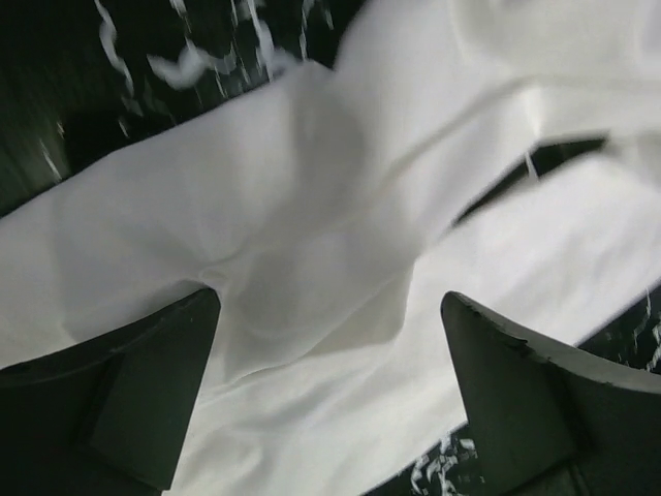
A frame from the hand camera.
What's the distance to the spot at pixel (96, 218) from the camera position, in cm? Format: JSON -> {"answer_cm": 12.5}
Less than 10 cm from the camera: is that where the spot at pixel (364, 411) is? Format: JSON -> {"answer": false}
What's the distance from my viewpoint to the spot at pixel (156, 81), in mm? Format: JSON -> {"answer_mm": 119}
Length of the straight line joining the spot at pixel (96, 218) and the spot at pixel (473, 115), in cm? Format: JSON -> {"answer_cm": 13.7}
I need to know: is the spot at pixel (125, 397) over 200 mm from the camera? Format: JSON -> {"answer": false}
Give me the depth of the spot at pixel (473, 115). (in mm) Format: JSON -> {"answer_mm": 152}
